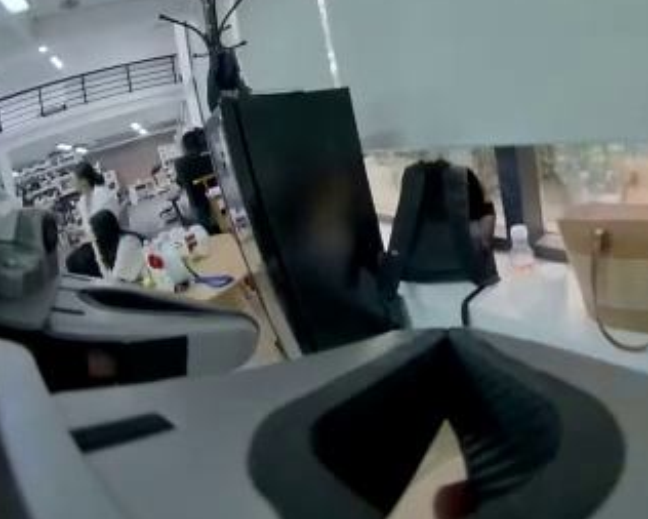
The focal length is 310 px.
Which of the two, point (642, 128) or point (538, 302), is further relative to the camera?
point (538, 302)

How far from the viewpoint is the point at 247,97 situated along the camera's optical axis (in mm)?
758

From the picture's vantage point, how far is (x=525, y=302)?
673mm

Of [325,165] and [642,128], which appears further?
[325,165]

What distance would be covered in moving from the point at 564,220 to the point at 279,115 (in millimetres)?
763

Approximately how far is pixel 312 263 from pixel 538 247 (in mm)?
689

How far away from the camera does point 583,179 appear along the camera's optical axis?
77.7 centimetres

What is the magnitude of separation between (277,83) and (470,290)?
1.726 m

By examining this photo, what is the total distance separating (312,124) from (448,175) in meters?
0.438

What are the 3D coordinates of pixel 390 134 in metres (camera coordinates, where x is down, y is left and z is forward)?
(-0.457, -0.227, 1.072)

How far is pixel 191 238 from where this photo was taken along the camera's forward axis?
1.725 metres

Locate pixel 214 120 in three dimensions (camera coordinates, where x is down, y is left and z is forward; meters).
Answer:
(-0.368, 0.331, 0.860)

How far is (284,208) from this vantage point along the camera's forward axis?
0.884m

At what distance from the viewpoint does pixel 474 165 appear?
0.893 m

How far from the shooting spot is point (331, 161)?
2.989ft

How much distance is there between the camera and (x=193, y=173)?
2.485 metres

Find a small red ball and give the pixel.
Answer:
(450, 507)

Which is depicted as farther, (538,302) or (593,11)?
(538,302)
